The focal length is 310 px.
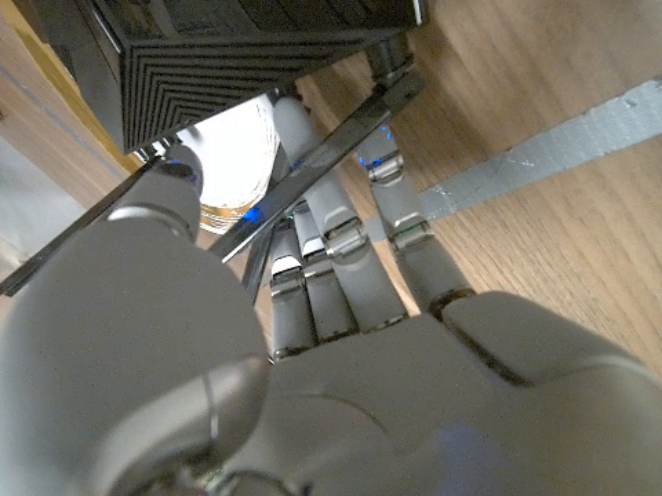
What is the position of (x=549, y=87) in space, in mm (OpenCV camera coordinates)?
(77, -53, 123)

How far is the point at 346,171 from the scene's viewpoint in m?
0.19

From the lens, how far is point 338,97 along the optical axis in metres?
0.16

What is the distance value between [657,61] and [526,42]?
0.116ft

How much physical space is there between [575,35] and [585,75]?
1.3 centimetres

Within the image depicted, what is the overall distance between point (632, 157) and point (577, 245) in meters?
0.04

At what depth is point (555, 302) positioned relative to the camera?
0.19m

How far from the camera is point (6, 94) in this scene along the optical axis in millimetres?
353

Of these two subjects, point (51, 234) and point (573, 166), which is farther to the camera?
point (51, 234)

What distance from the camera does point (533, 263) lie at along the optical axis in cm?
17.9

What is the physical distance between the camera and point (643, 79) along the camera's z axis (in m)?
0.11

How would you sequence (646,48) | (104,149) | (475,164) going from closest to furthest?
(646,48), (475,164), (104,149)

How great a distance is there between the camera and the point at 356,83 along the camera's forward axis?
0.492 ft

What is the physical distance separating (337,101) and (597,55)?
0.316 feet

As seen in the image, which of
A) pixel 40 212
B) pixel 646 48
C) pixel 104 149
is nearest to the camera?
pixel 646 48

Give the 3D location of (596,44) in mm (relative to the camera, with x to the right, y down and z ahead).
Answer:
(82, -59, 110)

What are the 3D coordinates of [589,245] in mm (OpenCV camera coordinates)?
(117, 0, 158)

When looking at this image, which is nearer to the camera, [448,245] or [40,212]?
[448,245]

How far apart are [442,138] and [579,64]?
1.93 inches

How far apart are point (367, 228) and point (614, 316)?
0.14m

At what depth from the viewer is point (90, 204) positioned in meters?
0.51

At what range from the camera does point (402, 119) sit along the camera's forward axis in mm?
153
